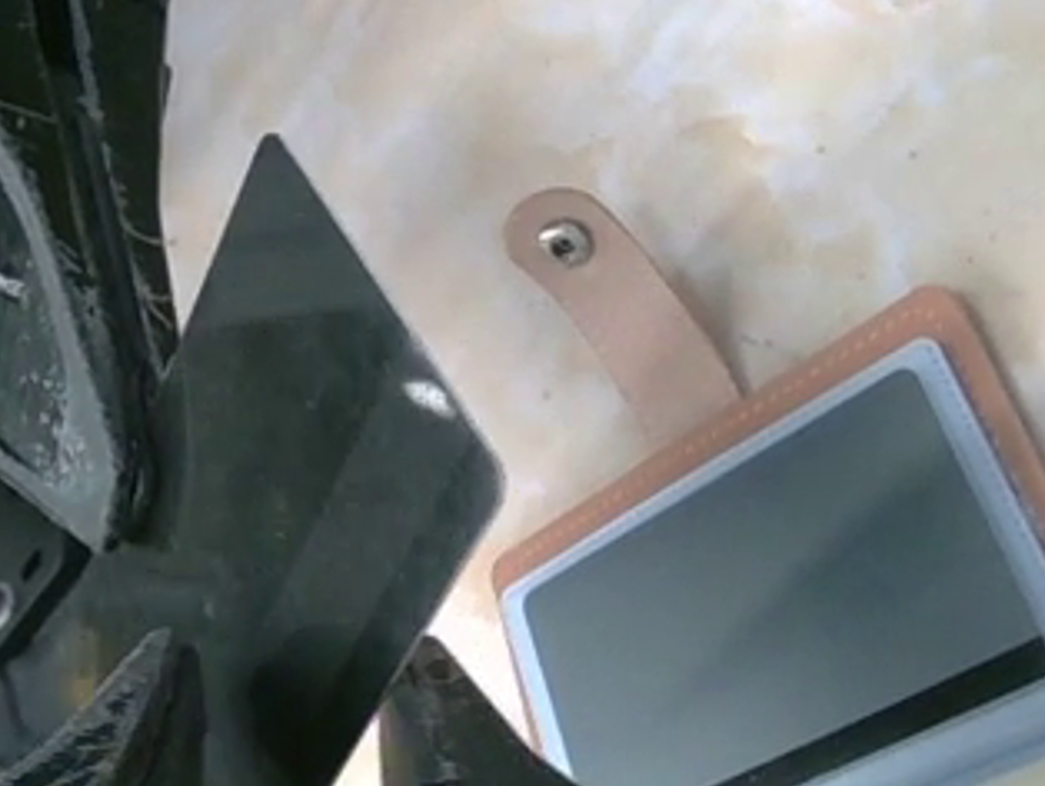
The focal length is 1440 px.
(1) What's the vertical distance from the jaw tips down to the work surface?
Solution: 0.121 m.
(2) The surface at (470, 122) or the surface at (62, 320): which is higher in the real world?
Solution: The surface at (62, 320).
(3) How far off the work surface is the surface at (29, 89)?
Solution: 0.141 m.
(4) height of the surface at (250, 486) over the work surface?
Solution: 0.129 m.
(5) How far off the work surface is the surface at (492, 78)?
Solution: 0.000 m.
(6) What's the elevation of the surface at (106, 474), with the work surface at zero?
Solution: 0.131 m.
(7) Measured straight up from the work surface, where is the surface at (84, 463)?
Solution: 0.131 m.
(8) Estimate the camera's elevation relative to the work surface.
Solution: 0.220 m.
